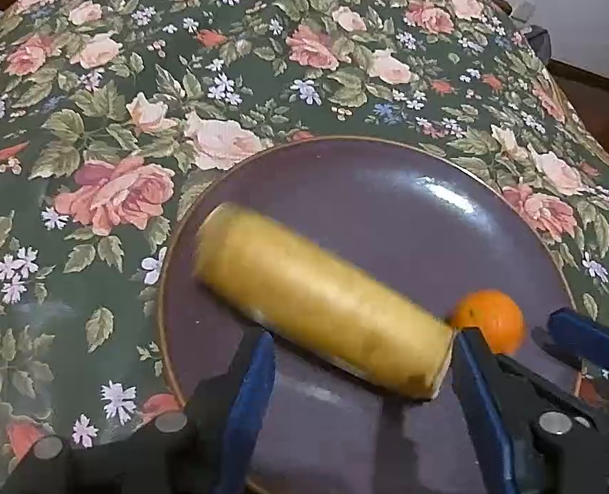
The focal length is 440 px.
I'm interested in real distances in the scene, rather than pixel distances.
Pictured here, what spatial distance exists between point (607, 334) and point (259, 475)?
15.1cm

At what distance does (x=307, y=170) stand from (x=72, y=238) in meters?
0.121

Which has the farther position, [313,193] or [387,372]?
[313,193]

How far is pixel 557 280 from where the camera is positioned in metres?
0.202

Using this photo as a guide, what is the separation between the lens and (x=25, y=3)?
362 mm

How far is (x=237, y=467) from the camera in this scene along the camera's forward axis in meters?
0.082

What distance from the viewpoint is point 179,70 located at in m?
0.286

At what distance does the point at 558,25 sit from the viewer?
1457 mm

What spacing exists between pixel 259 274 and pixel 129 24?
11.48 inches

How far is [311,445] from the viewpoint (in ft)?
0.512

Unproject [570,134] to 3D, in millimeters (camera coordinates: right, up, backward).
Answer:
(267, 114, -374)

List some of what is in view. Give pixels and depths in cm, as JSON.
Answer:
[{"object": "purple plate", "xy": [365, 196], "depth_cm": 22.4}]

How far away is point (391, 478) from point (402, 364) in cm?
4.9

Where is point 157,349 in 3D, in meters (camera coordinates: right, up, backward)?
(-0.059, -0.040, -0.164)

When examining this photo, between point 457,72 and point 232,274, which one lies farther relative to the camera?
point 457,72

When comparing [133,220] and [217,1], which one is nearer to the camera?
[133,220]

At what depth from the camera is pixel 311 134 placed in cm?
28.7

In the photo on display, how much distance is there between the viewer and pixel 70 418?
0.457ft
